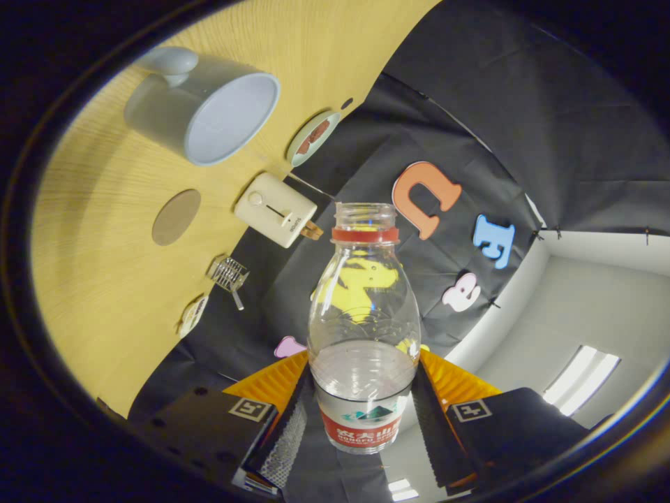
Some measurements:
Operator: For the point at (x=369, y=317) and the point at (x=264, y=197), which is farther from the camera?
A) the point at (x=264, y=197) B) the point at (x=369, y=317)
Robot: A)
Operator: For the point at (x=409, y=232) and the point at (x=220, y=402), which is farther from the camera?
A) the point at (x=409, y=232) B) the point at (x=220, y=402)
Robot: A)
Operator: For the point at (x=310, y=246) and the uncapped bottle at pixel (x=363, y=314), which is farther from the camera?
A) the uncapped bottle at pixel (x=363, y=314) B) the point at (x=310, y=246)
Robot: B)
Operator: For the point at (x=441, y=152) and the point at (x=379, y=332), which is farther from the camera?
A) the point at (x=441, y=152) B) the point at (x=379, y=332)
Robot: A)
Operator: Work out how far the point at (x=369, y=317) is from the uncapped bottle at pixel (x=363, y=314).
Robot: 3 mm
